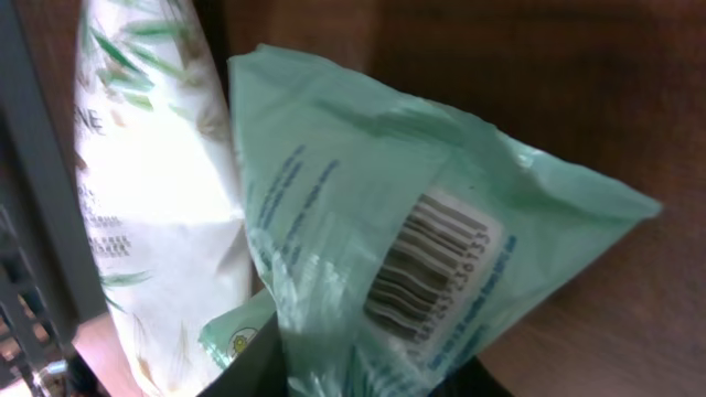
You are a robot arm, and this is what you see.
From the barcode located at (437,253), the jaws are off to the left as seen in the photo.
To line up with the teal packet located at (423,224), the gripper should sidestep right.
